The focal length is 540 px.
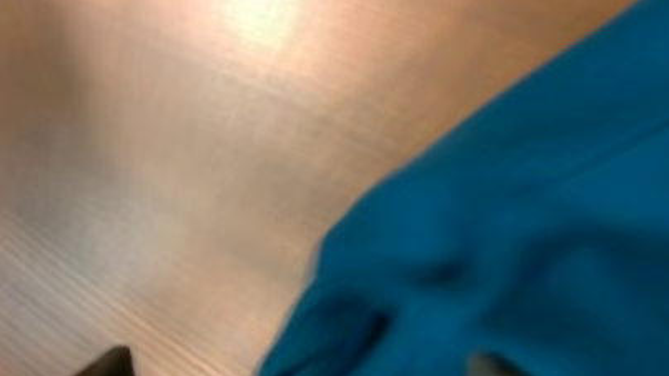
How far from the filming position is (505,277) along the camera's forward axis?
181 mm

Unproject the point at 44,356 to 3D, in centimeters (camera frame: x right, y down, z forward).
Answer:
(-15.4, 8.9, 27.9)

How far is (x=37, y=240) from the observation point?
0.27 meters

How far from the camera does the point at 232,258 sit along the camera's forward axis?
233 millimetres

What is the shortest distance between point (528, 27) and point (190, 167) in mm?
147

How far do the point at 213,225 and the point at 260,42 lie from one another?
81 millimetres

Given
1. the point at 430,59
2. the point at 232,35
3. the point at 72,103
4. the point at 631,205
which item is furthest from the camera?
the point at 72,103

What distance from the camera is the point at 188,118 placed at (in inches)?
9.20

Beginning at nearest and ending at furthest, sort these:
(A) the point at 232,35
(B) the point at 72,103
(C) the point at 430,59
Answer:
(C) the point at 430,59, (A) the point at 232,35, (B) the point at 72,103

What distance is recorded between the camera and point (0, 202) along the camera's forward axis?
28.0 centimetres

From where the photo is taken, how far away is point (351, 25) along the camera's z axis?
205 millimetres

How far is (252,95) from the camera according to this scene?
22.2 cm

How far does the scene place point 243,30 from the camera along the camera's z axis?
0.724ft

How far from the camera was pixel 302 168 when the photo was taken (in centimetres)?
21.7

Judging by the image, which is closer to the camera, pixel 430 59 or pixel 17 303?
pixel 430 59

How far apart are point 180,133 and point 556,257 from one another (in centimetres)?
15.9

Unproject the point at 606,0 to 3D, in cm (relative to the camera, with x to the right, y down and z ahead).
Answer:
(8.7, -6.0, 17.5)

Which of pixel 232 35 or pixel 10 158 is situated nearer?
pixel 232 35

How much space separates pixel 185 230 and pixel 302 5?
0.11 metres

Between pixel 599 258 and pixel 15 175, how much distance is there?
0.27 m

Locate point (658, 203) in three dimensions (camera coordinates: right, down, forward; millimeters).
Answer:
(98, 5, 166)

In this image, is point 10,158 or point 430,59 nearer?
point 430,59

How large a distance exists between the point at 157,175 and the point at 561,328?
0.17 metres
